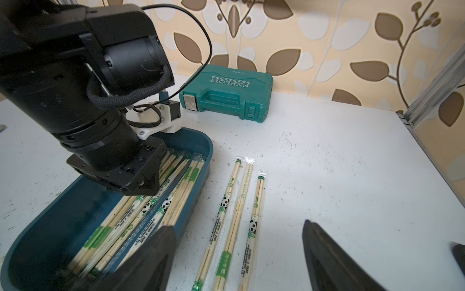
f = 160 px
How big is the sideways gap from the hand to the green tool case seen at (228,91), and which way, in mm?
From here, 23 mm left.
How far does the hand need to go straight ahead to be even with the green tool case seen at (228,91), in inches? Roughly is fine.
Around 16 in forward.
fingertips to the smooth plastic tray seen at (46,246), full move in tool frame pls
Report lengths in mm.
You'd move 237 mm left, 110 mm down and 63 mm forward.
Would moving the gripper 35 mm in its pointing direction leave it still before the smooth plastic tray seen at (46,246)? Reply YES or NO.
YES
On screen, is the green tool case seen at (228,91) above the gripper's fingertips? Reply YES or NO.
YES.
